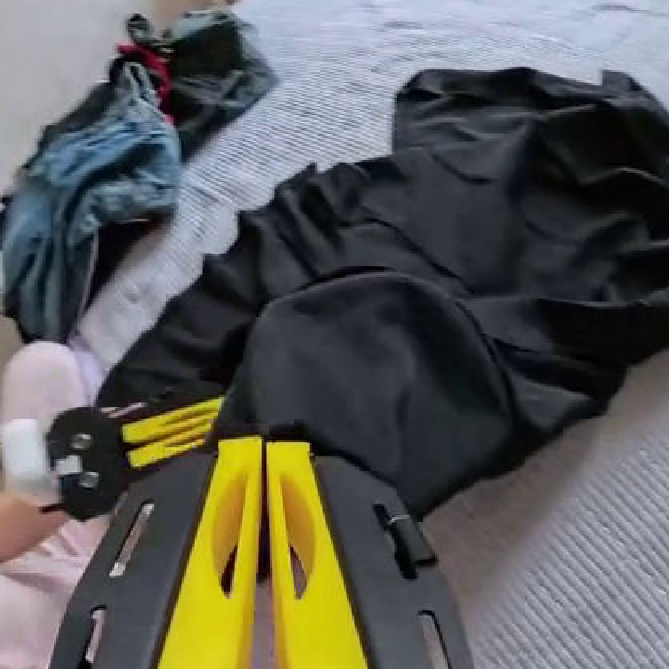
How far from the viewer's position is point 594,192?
478mm

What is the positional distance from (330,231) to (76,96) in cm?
164.3

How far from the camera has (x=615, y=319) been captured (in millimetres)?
376

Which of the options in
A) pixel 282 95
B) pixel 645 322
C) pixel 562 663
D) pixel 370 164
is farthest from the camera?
pixel 282 95

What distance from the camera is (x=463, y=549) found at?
0.362 meters

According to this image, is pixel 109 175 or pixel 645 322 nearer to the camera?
pixel 645 322

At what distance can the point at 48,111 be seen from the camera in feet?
4.917

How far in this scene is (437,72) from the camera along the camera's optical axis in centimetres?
69.6

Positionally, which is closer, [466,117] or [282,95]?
[466,117]

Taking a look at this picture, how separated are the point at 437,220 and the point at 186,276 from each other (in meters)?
0.383

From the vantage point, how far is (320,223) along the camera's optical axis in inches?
23.73

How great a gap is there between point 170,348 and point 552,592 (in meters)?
0.552

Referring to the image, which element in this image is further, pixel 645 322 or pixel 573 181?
pixel 573 181

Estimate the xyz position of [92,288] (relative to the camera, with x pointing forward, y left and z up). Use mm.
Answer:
(751, 440, 101)

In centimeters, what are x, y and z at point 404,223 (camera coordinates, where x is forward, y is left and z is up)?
(55.2, -8.7, 13.8)

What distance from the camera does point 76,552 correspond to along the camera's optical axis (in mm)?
559

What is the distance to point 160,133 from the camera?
0.758m

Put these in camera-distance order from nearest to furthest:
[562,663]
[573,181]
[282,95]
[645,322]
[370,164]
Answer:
[562,663] < [645,322] < [573,181] < [370,164] < [282,95]

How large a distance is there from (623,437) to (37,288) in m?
0.912

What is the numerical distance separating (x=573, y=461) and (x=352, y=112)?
630 millimetres

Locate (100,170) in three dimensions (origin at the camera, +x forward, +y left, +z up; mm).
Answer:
(681, 383, 298)

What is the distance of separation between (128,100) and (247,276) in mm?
539

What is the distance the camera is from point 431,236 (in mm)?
530
